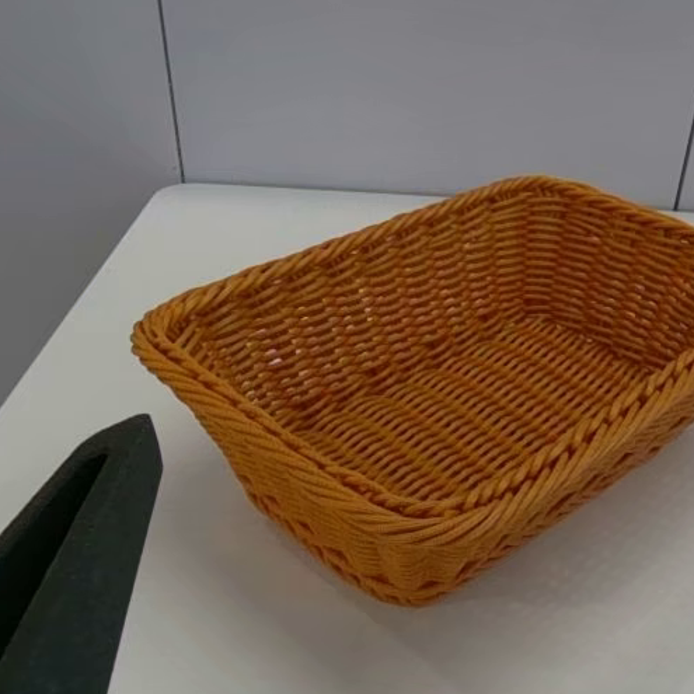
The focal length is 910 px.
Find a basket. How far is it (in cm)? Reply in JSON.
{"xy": [429, 373], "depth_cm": 52.0}
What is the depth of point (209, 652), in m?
0.362
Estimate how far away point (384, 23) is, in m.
0.660
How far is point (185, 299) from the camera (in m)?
0.404
